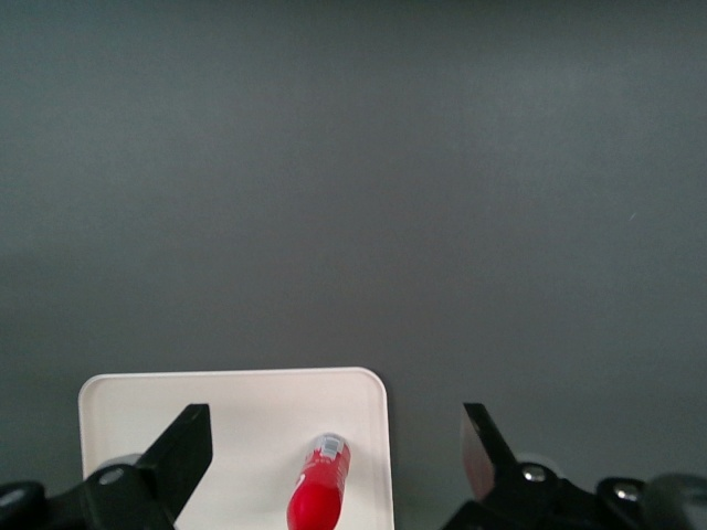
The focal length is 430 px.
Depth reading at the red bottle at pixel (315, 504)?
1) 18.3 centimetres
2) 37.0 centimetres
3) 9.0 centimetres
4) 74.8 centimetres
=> 2)
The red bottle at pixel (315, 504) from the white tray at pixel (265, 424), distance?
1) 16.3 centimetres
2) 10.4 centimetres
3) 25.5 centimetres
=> 1)
